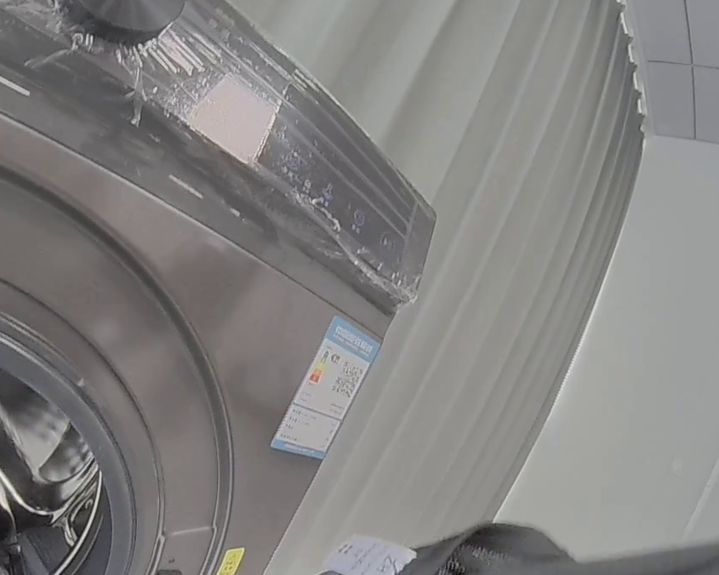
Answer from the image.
Q: Is the surface at [253, 160] further back in the scene than the surface at [563, 536]?
(A) No (B) Yes
A: A
Q: Is the surface at [614, 452] further back in the scene than the surface at [66, 281]?
(A) Yes (B) No
A: A
Q: What is the depth value of the surface at [641, 530]?
(A) 189 cm (B) 62 cm (C) 108 cm
A: A
Q: I'd like to know the distance between the surface at [253, 160] and the surface at [569, 153].
(A) 52 cm (B) 171 cm (C) 115 cm (D) 77 cm
A: B
